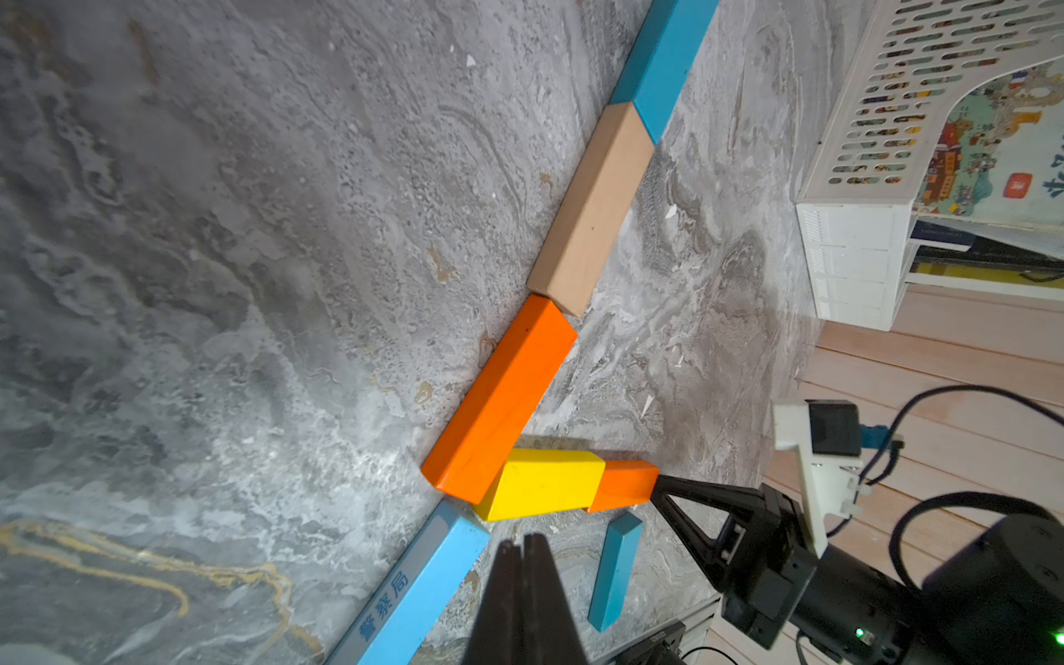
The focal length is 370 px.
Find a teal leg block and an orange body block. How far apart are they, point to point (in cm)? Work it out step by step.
Teal leg block: at (674, 29), depth ≈ 17.3 cm
Orange body block: at (467, 458), depth ≈ 15.7 cm
Gap across the image ≈ 20.5 cm
Depth gap = 17.3 - 15.7 = 1.6 cm
Straight-line distance = sqrt(gap across the image^2 + depth gap^2) = sqrt(20.5^2 + 1.6^2) = 20.6 cm
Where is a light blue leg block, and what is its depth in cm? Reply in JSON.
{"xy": [404, 608], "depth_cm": 15.6}
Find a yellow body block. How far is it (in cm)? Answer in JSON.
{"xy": [548, 481], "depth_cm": 19.8}
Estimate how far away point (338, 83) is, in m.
0.11
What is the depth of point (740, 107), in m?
0.26
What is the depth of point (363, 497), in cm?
14.5
